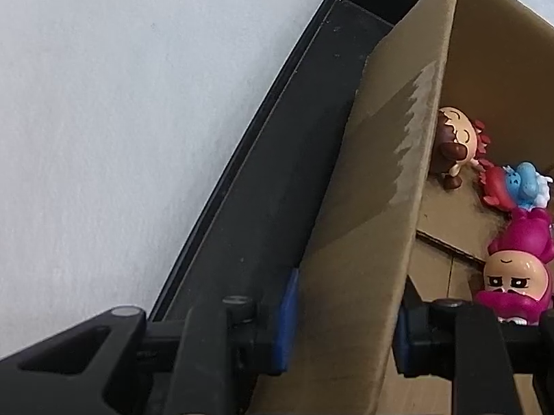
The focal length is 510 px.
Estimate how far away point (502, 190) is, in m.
0.259
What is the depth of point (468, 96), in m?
0.255
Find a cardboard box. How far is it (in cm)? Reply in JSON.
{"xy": [469, 48], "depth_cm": 23.5}
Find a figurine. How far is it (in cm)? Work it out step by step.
Location: (461, 141)
Endpoints: (454, 189), (465, 114)
Size in the image = sqrt((465 - 454)^2 + (189 - 114)^2) = 76 px
Physical size: about 3.8 cm
Distance from the camera = focal length * physical size / size in the image = 510 * 3.8 / 76 = 25.5 cm
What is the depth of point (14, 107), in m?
0.194
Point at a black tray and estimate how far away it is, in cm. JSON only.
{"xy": [244, 246], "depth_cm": 20.6}
